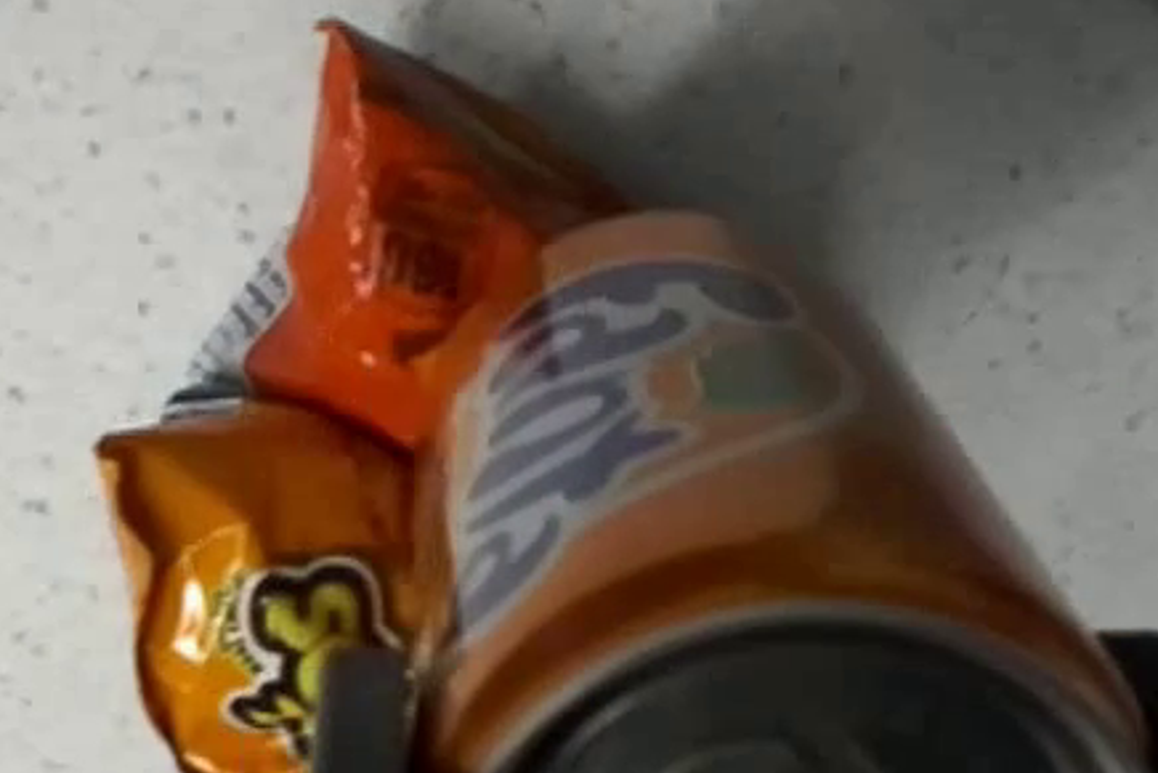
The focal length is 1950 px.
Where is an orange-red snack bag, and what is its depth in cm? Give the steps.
Location: (447, 187)
Endpoints: (362, 423), (484, 95)
Size in the image = sqrt((484 - 362)**2 + (423 - 95)**2) = 350 px
Real size ~ 4.8 cm
Distance from the camera = focal length * real size / size in the image = 1950 * 4.8 / 350 = 26.7 cm
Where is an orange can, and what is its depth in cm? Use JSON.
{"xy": [779, 713], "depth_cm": 14.1}
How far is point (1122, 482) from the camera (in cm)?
31.8
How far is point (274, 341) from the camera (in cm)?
26.6
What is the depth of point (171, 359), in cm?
30.0
